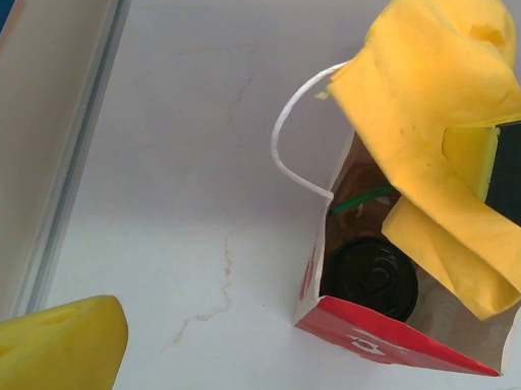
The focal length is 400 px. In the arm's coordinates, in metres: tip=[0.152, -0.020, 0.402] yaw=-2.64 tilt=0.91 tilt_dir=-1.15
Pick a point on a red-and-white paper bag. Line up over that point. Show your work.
Red-and-white paper bag: pixel (399, 341)
Spot straight below the gripper: (290, 351)
Gap right in the image ≈ 0.059 m
Gap up in the image ≈ 0.000 m
Image right, in the arm's axes = (cos(yaw), sin(yaw)) = (cos(-2.64), sin(-2.64)) = (-0.877, -0.481)
Image up, in the arm's axes = (-sin(yaw), cos(yaw)) = (0.481, -0.877)
Move = gap right · image right + gap up · image up = 0.059 · (-0.877, -0.481) + 0.000 · (0.481, -0.877) = (-0.052, -0.028) m
Goal = tip + move = (0.152, -0.020) + (-0.052, -0.028) = (0.100, -0.048) m
Length of the move = √((-0.052)² + (-0.028)²) = 0.059 m
Lined up to begin with (within 0.02 m)? 0.059 ≥ 0.02, so no
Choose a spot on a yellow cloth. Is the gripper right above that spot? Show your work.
Yellow cloth: pixel (429, 75)
Spot straight below the gripper: (290, 351)
Gap right in the image ≈ 0.062 m
Gap up in the image ≈ 0.121 m
Image right, in the arm's axes = (cos(yaw), sin(yaw)) = (cos(-2.64), sin(-2.64)) = (-0.877, -0.481)
Image up, in the arm's axes = (-sin(yaw), cos(yaw)) = (0.481, -0.877)
Move = gap right · image right + gap up · image up = 0.062 · (-0.877, -0.481) + 0.121 · (0.481, -0.877) = (0.004, -0.136) m
Goal = tip + move = (0.152, -0.020) + (0.004, -0.136) = (0.156, -0.156) m
Length of the move = √(0.004² + (-0.136)²) = 0.136 m
Lined up (within 0.02 m)? 0.136 ≥ 0.02, so no
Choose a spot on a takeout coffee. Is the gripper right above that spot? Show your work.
Takeout coffee: pixel (370, 276)
Spot straight below the gripper: (290, 351)
Gap right in the image ≈ 0.068 m
Gap up in the image ≈ 0.058 m
Image right, in the arm's axes = (cos(yaw), sin(yaw)) = (cos(-2.64), sin(-2.64)) = (-0.877, -0.481)
Image up, in the arm's axes = (-sin(yaw), cos(yaw)) = (0.481, -0.877)
Move = gap right · image right + gap up · image up = 0.068 · (-0.877, -0.481) + 0.058 · (0.481, -0.877) = (-0.032, -0.084) m
Goal = tip + move = (0.152, -0.020) + (-0.032, -0.084) = (0.120, -0.104) m
Length of the move = √((-0.032)² + (-0.084)²) = 0.090 m
Lined up (within 0.02 m)? 0.090 ≥ 0.02, so no
